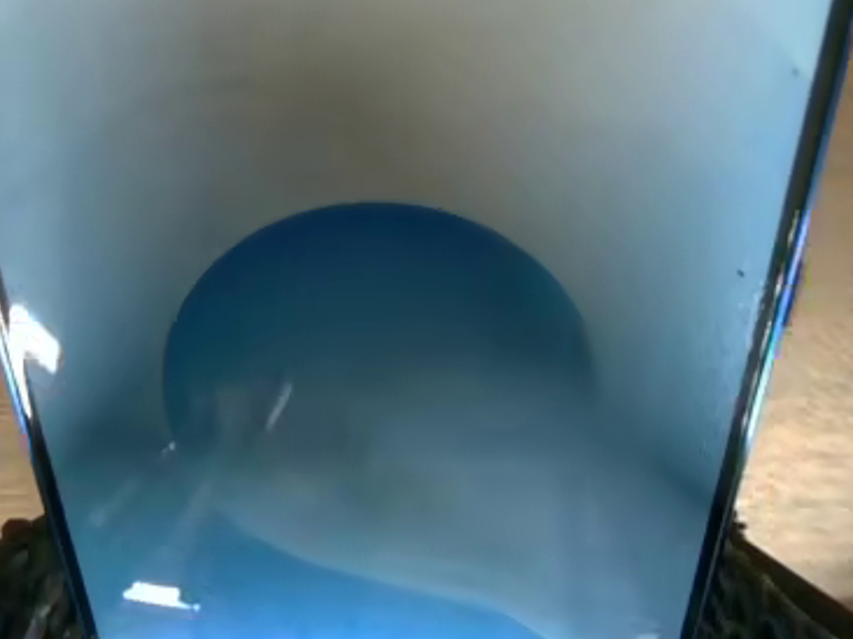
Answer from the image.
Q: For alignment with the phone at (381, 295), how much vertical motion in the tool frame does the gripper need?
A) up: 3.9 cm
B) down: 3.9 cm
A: A
